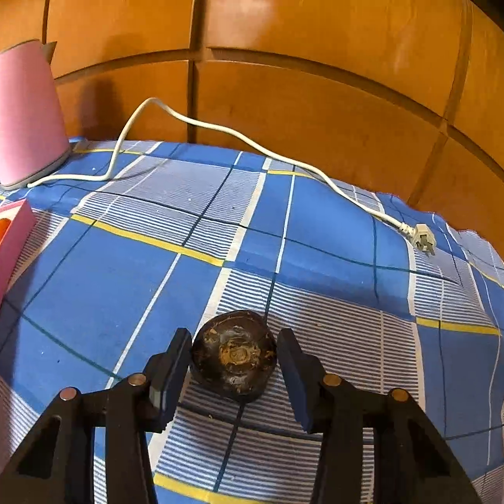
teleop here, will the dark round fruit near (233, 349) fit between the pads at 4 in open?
Yes
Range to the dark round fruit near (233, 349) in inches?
4.6 in
